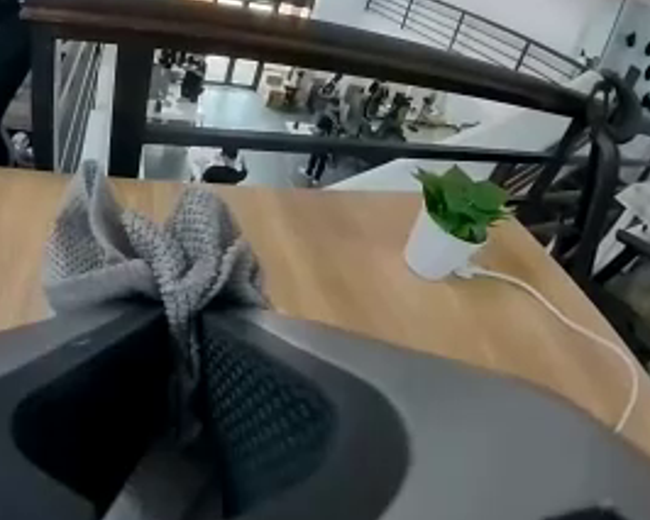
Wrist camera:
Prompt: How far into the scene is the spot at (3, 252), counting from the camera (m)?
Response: 0.346 m

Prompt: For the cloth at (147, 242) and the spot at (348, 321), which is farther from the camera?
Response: The spot at (348, 321)

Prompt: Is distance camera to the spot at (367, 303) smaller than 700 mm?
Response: Yep

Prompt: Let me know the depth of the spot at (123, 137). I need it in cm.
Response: 55.7 cm

